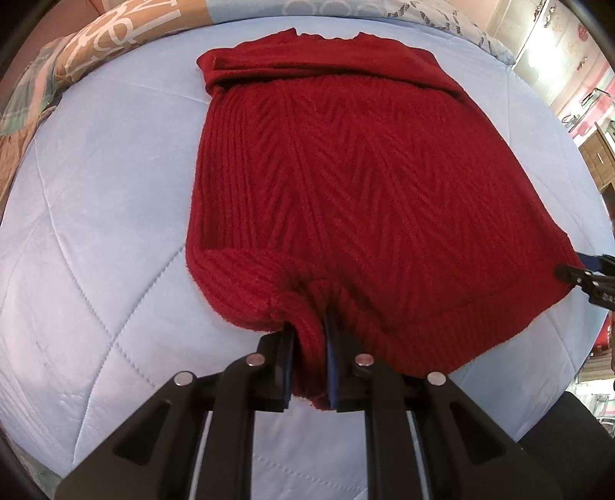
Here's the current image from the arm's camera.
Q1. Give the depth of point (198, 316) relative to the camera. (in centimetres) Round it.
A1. That's 15 centimetres.

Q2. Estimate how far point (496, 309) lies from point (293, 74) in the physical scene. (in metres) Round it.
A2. That's roughly 0.34 metres.

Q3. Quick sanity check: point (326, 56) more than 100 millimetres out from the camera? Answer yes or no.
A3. yes

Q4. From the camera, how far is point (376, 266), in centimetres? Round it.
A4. Its depth is about 16 centimetres.

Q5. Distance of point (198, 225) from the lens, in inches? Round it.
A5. 6 inches, roughly.

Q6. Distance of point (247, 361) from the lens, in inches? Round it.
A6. 3 inches, roughly.

